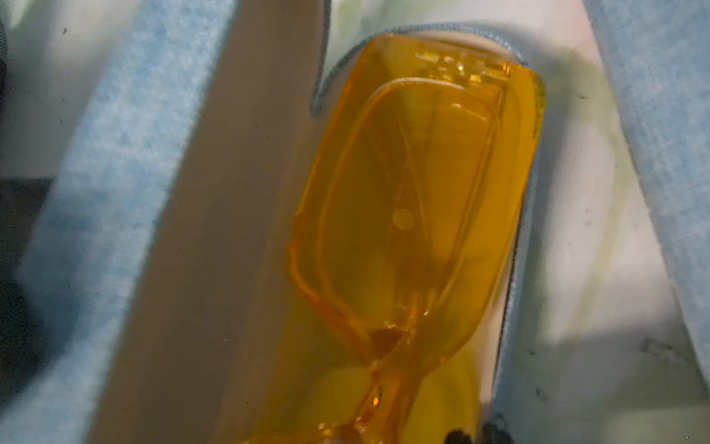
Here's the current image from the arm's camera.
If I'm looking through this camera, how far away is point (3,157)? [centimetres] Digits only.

27.1

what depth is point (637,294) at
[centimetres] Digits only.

9.5

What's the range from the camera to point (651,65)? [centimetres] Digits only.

7.0

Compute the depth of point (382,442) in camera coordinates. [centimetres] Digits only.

10.2

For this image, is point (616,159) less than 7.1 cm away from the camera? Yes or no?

no

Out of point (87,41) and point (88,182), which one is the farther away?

point (87,41)

